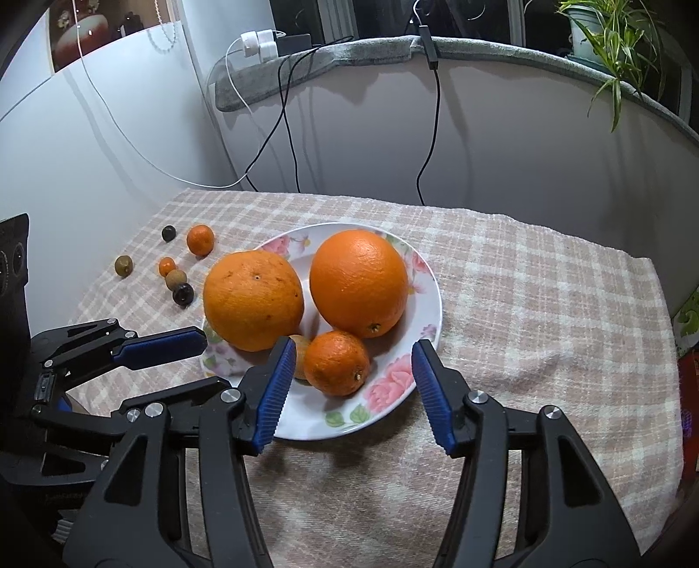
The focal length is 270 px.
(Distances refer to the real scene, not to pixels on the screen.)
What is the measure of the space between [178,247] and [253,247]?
5.53 inches

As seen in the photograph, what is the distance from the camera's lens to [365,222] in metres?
0.29

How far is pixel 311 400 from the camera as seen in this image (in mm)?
152

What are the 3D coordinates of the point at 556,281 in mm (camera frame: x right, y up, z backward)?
(188, -5, -195)

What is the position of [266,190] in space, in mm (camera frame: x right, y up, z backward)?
(-205, 206, -604)

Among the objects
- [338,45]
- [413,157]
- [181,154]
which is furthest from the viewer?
[181,154]

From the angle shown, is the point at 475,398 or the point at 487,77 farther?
the point at 487,77

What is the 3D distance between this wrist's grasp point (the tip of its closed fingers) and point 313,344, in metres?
0.03

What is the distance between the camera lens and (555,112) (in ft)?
0.78

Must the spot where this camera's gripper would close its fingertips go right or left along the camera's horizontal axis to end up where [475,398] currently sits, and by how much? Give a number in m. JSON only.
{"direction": "right", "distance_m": 0.039}

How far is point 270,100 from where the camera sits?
1.362 feet

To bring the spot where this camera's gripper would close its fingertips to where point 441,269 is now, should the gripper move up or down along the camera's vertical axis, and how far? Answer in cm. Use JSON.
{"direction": "up", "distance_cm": 4.2}

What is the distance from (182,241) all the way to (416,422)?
1.221ft

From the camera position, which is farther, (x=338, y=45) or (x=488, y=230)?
(x=338, y=45)

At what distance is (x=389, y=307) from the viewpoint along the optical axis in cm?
15.4

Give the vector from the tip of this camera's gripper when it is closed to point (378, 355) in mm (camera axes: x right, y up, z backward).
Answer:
(17, -16, -41)

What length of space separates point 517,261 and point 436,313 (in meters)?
0.12

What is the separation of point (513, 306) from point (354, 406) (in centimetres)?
14.7

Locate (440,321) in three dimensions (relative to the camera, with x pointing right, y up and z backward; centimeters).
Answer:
(5.3, -2.8, -15.5)

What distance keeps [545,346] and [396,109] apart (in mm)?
373

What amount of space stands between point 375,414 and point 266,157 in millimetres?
558

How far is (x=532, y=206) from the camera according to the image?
363mm

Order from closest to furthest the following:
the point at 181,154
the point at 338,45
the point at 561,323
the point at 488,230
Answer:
the point at 561,323, the point at 488,230, the point at 338,45, the point at 181,154

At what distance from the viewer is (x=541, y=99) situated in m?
0.24

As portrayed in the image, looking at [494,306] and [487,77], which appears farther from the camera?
[487,77]

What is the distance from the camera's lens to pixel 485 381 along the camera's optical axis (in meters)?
0.15

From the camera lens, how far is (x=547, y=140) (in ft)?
0.90
